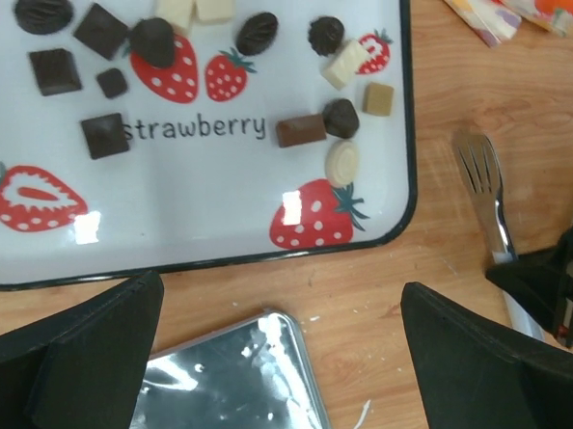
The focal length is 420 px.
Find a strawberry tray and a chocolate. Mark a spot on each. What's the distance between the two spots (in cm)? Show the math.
Strawberry tray: pixel (155, 241), depth ≈ 31.4 cm
Chocolate: pixel (300, 129), depth ≈ 31.7 cm
Difference in the image plane ≈ 13.8 cm
Depth difference = 31.7 − 31.4 = 0.3 cm
Straight-line distance = √(difference in the image plane² + depth difference²) = √(13.8² + 0.3²) = 13.8 cm
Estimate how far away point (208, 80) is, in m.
0.313
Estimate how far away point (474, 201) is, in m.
0.388
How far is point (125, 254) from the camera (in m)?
0.309
